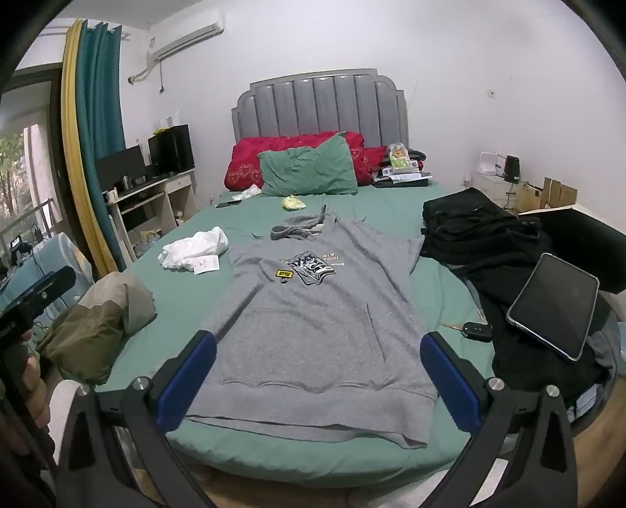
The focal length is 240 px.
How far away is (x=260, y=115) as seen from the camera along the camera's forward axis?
1760mm

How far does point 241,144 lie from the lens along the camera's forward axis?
1.62 metres

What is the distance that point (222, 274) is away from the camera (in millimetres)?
581

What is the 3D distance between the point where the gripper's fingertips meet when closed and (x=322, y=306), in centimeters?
30.4

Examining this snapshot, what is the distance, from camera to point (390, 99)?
1638mm

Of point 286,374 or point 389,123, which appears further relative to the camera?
point 389,123

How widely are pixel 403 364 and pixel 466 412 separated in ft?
0.91

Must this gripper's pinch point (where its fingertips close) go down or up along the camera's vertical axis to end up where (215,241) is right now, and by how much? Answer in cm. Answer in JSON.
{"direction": "up", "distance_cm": 9.5}

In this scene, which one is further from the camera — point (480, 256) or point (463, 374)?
point (480, 256)

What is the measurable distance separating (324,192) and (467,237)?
957 mm

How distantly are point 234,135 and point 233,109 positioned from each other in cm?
25.1

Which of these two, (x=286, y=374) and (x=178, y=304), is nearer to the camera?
(x=286, y=374)

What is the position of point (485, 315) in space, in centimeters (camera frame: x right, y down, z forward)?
(30.8, 10.1, 34.5)

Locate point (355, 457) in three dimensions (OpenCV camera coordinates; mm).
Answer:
(45, 223, 198)

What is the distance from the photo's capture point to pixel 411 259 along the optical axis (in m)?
0.53

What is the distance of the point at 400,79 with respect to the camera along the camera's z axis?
155.9 centimetres

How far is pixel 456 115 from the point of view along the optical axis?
1.66m

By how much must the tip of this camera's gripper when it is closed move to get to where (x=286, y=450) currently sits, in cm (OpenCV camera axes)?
(-3.6, 18.8, 8.4)

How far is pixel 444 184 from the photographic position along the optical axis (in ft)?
6.66

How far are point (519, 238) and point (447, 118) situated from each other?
196.5cm

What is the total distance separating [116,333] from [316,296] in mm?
458

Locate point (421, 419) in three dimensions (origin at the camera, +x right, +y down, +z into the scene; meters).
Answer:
(0.126, 0.190, 0.216)

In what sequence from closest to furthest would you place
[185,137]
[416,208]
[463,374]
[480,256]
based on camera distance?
[463,374]
[480,256]
[416,208]
[185,137]

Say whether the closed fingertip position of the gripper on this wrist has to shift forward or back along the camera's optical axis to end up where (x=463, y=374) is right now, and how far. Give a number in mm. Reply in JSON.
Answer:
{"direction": "back", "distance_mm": 64}

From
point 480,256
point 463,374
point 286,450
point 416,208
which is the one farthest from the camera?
point 416,208

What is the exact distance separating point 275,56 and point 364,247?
6.650 feet

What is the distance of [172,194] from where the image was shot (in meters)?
1.94
